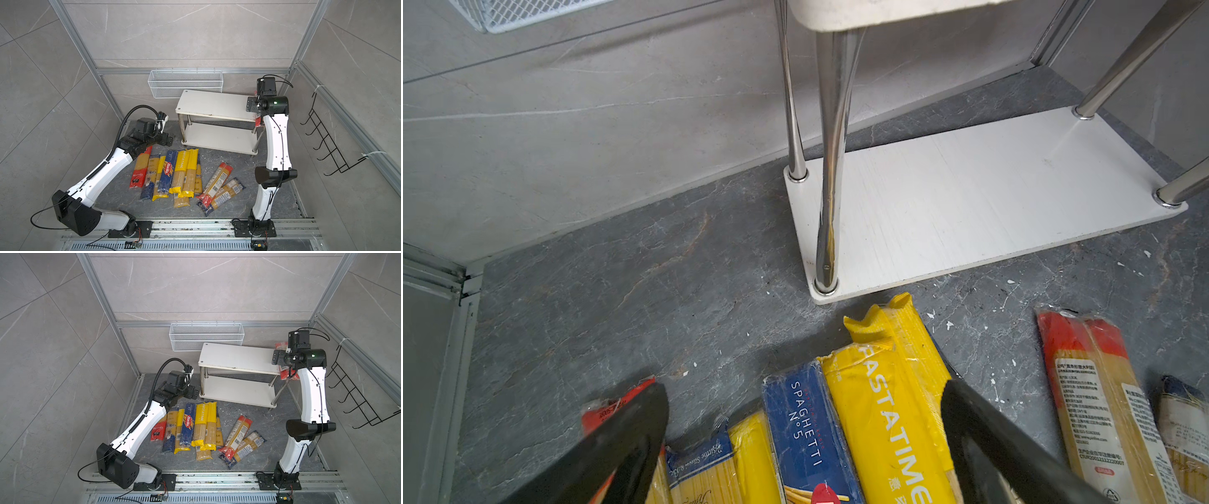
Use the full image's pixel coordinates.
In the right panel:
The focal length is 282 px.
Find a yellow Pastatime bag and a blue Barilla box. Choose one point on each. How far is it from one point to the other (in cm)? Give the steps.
Yellow Pastatime bag: at (887, 415), depth ≈ 26.9 cm
Blue Barilla box: at (809, 431), depth ≈ 27.1 cm
Offset in the image plane ≈ 7.7 cm
Depth offset = 27.1 − 26.9 = 0.2 cm
Straight-line distance = √(offset in the image plane² + depth offset²) = √(7.7² + 0.2²) = 7.7 cm
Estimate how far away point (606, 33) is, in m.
0.314
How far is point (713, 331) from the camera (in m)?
0.378
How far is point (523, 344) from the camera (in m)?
0.380
